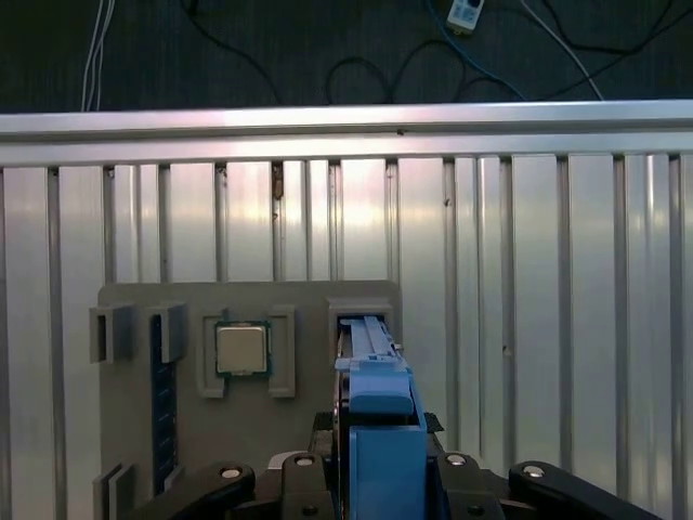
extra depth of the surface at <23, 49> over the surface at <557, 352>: 85.1 centimetres
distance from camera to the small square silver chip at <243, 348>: 27.9 centimetres
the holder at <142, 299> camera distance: 29.3 centimetres
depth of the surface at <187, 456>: 29.3 centimetres
